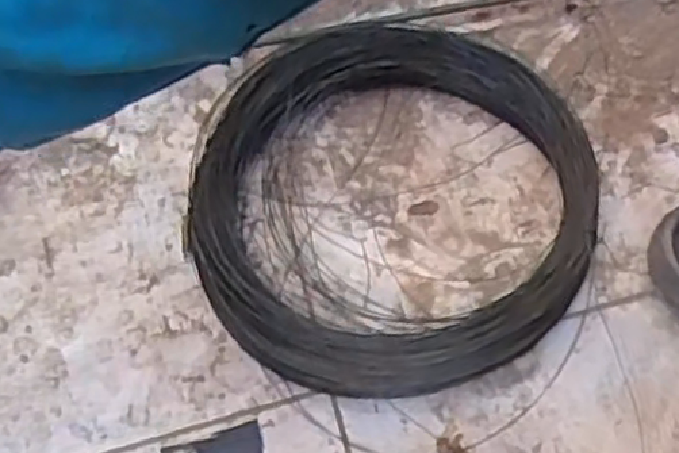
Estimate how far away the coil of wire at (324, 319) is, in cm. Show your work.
Opposite edges: (186, 206), (601, 206)
True size ~ 31.1 cm
Size in the image = 601 - 186 = 415 px
Focal length ~ 890 px
Depth = focal length * true size / size in the image = 890 * 31.1 / 415 = 66.7 cm
